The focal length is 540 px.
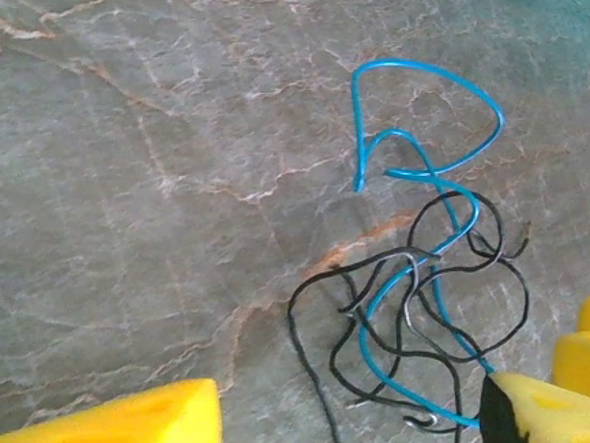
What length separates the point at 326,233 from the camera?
171 mm

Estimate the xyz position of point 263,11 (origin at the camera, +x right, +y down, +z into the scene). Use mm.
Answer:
(-10, -67, 171)

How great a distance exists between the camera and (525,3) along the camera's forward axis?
247mm

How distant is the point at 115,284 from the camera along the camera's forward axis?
0.138 m

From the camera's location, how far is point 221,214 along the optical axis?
154mm

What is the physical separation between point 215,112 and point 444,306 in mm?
106

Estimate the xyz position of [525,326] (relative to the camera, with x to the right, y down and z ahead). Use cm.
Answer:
(9.4, 4.3, 21.3)

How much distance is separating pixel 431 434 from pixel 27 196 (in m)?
0.143

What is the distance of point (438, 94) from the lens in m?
0.207

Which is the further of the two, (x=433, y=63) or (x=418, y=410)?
(x=433, y=63)

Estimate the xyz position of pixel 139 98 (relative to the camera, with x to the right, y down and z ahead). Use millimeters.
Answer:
(-42, -33, 147)

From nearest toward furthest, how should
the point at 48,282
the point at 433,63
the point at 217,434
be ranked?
the point at 217,434
the point at 48,282
the point at 433,63

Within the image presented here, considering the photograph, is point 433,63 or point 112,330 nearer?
point 112,330

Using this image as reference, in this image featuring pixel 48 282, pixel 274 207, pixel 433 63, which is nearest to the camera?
pixel 48 282

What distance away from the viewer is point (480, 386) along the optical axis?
19.6 cm

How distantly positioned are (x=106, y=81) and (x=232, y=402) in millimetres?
92

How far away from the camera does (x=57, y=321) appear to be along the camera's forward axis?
0.428 feet

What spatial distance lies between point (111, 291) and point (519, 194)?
169 mm

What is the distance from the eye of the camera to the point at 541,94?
243 millimetres

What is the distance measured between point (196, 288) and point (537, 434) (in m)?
0.099

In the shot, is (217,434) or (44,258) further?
(44,258)

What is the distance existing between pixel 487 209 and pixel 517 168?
0.030 meters

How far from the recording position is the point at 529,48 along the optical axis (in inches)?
9.58
